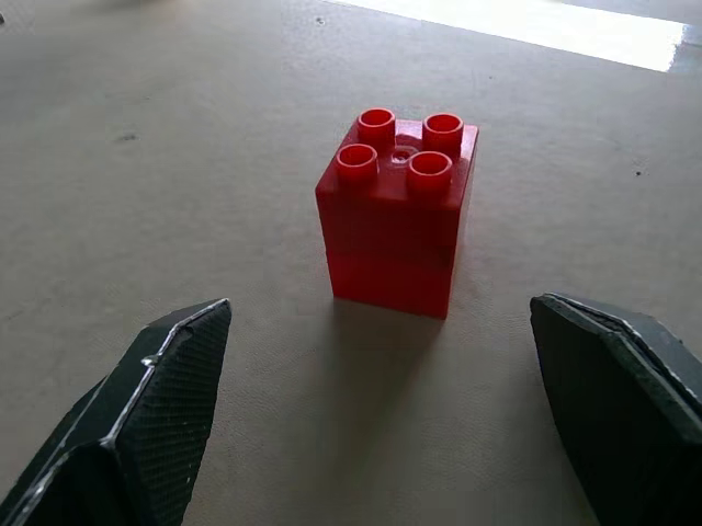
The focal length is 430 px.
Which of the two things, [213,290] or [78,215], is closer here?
[213,290]

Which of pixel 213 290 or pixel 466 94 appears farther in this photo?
pixel 466 94

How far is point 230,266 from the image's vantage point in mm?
130

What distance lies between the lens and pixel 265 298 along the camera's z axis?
12.1 centimetres

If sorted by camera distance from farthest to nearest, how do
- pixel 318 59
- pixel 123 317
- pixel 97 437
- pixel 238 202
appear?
pixel 318 59
pixel 238 202
pixel 123 317
pixel 97 437

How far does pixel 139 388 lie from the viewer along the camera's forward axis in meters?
0.062

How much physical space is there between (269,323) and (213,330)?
0.095 ft

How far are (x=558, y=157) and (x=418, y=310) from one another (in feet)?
0.270

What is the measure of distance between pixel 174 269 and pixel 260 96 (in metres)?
0.104

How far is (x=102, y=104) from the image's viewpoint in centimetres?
20.9

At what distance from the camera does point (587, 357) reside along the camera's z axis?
0.240 ft

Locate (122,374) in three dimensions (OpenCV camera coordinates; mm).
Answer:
(-33, 17, 65)

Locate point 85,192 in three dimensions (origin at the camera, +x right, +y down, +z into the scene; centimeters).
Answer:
(-9.8, -2.7, 16.3)

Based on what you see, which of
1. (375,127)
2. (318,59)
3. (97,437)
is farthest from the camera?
(318,59)

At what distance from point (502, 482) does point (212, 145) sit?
6.09 inches

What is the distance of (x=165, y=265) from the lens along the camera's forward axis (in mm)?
133

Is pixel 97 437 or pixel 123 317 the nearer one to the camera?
pixel 97 437

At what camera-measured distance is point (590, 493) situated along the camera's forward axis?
0.072 m

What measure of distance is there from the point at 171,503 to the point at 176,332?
0.027 m

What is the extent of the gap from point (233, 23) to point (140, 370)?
0.865ft

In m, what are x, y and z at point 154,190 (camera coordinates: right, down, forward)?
(-0.070, -0.027, 0.160)

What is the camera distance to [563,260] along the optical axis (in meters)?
0.119

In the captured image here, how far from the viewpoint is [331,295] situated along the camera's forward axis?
0.120 metres
